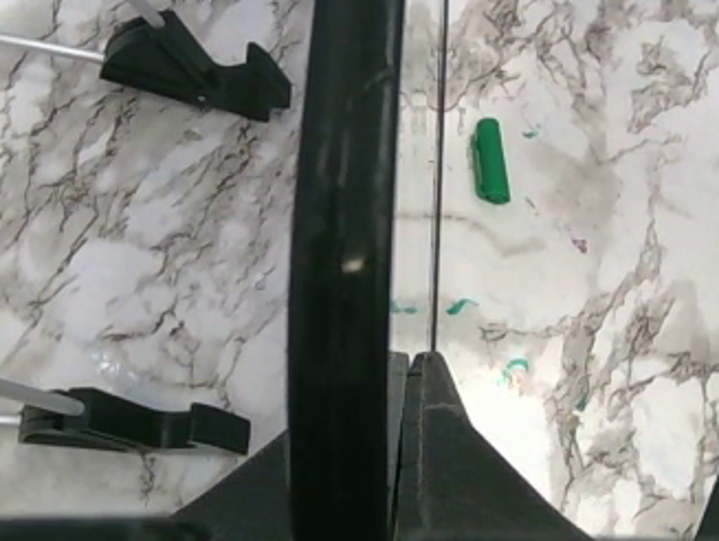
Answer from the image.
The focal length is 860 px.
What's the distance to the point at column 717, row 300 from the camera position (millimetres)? 418
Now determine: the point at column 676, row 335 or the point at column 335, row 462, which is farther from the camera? point at column 676, row 335
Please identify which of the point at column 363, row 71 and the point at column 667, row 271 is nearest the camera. point at column 363, row 71
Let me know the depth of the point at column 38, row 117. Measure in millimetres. 346
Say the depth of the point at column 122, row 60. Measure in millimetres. 342
